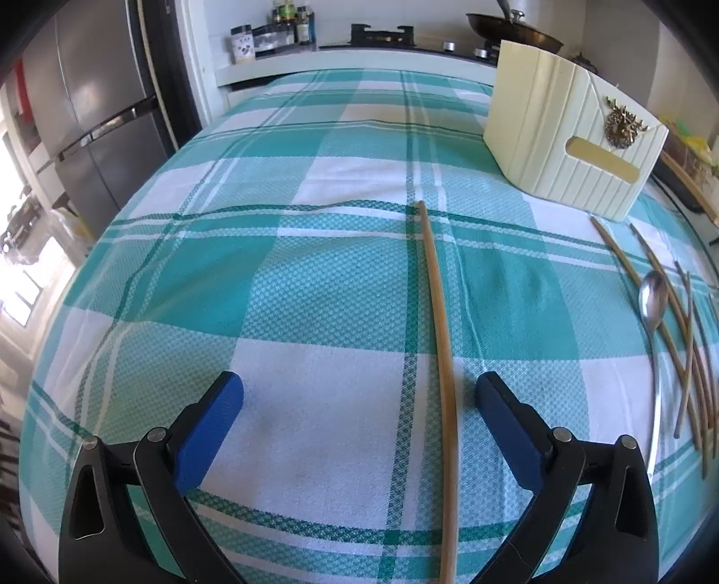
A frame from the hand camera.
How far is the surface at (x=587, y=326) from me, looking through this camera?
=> 4.7 inches.
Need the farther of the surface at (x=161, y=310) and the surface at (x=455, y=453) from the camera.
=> The surface at (x=161, y=310).
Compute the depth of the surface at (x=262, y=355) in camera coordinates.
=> 4.6 inches.
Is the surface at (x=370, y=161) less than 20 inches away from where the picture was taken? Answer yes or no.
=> Yes.
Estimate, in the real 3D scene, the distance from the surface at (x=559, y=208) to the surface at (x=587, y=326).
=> 4.6 inches.
